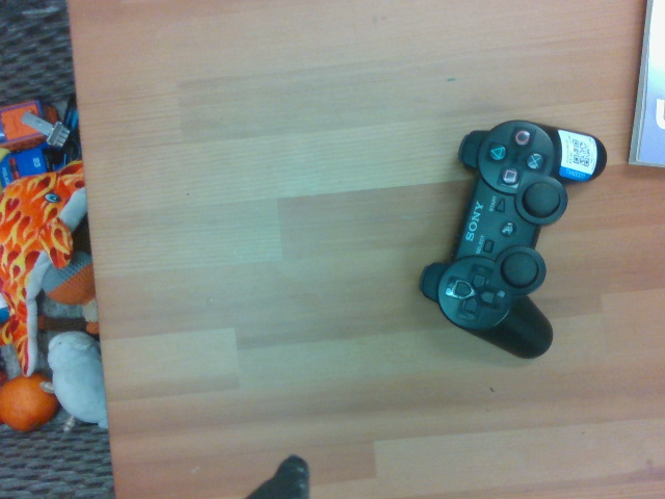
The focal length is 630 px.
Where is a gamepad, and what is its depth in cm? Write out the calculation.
Location: (525, 161)
Opposite edges: (477, 336), (542, 124)
Size in the image = sqrt((542 - 477)^2 + (336 - 124)^2) = 222 px
Actual size ≈ 13.2 cm
Distance = focal length * actual size / size in the image = 630 * 13.2 / 222 = 37.5 cm
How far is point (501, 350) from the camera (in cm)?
41.8
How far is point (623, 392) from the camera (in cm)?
41.7
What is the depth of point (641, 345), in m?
0.417
